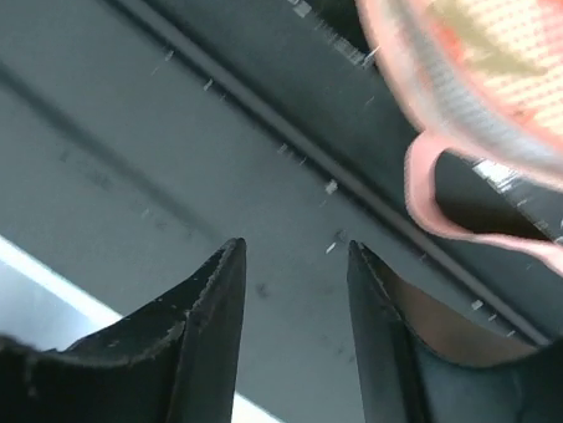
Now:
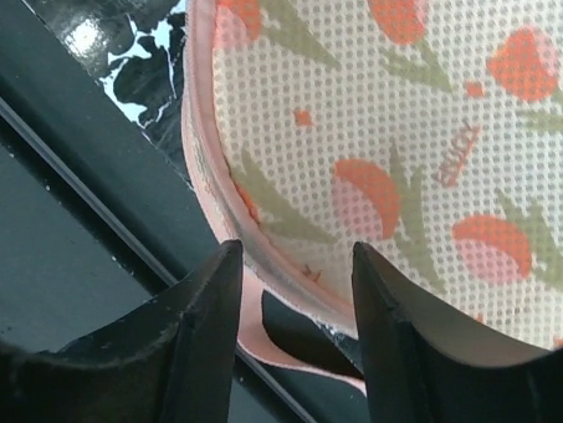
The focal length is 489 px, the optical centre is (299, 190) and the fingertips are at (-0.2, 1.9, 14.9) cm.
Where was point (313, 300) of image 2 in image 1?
[523, 142]
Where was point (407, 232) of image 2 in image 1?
out of view
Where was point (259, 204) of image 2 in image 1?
[465, 40]
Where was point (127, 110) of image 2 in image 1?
out of view
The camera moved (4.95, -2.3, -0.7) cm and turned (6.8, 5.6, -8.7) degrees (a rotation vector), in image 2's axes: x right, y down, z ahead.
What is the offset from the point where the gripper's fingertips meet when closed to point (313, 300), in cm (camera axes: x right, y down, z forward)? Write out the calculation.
Same point in image 1: (523, 142)
Lens distortion: small
Corrected for the turn = (523, 142) rotated by (-6.8, -5.6, 8.7) degrees = (468, 230)
Shift in x = 468 - 313 = 155 px
Pixels from centre = 468 - 299 = 169 px
Depth = (focal length * move right - pixels from centre * move ahead) / shift = (489 * 4.95 - 169 * (-0.7)) / 155 = (2420.55 - (-118.3)) / 155 = 2538.85 / 155 = 16.4 cm
Right of the camera = (x - centre x) * depth / focal length = (313 - 299) * 16.4 / 489 = 0.5 cm
Down from the camera = (y - centre y) * depth / focal length = (300 - 190) * 16.4 / 489 = 3.7 cm
Offset = (right, down, depth) - fingertips = (0.5, 3.7, 16.4) - (-0.2, 1.9, 14.9) = (0.7, 1.8, 1.5) cm
Is that point where the fingertips would close? no
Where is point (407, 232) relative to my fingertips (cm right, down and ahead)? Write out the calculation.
Same point in image 1: out of view, so can't triangulate
Depth by eye ≈ 16.1 cm
Right of the camera = (x - centre x) * depth / focal length = (407 - 299) * 16.1 / 489 = 3.6 cm
Down from the camera = (y - centre y) * depth / focal length = (232 - 190) * 16.1 / 489 = 1.4 cm
Offset = (right, down, depth) - fingertips = (3.6, 1.4, 16.1) - (-0.2, 1.9, 14.9) = (3.8, -0.5, 1.2) cm
Is that point where the fingertips would close? maybe
